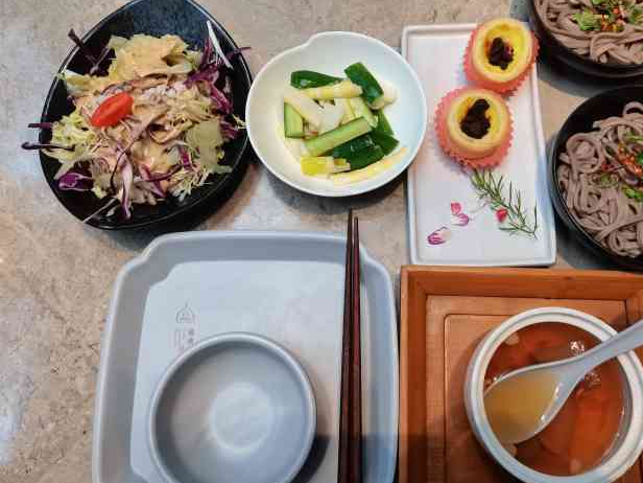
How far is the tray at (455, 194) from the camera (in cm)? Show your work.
Edges: (474, 24), (482, 265)
Real size ≈ 20.0 cm
Size in pixels = √((482 - 474)² + (265 - 24)²) = 241 px
Focal length ≈ 570 px
Distance from the camera = focal length × real size / size in pixels = 570 × 20.0 / 241 = 47.3 cm
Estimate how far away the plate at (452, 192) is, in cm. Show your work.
Edges: (473, 23), (481, 266)
Real size ≈ 20.1 cm
Size in pixels = √((481 - 473)² + (266 - 23)²) = 243 px
Distance from the camera = focal length × real size / size in pixels = 570 × 20.1 / 243 = 47.1 cm
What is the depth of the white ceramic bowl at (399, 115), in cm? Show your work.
Edges: (245, 114), (427, 114)
Real size ≈ 14.8 cm
Size in pixels = 427 - 245 = 182 px
Distance from the camera = focal length × real size / size in pixels = 570 × 14.8 / 182 = 46.4 cm
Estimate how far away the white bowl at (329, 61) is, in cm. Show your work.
Edges: (244, 114), (426, 114)
Real size ≈ 14.7 cm
Size in pixels = 426 - 244 = 182 px
Distance from the camera = focal length × real size / size in pixels = 570 × 14.7 / 182 = 46.0 cm
